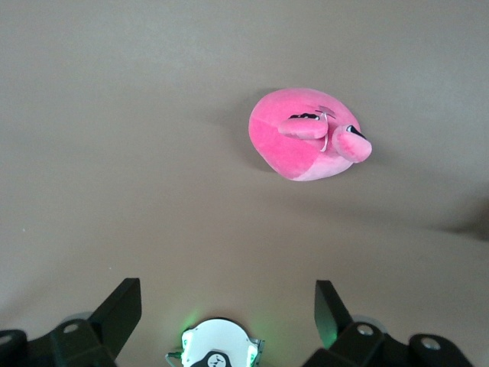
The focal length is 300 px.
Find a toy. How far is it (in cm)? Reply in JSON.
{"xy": [306, 134], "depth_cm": 37.5}
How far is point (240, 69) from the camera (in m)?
0.53
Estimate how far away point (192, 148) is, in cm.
58.0
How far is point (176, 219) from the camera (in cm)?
63.0
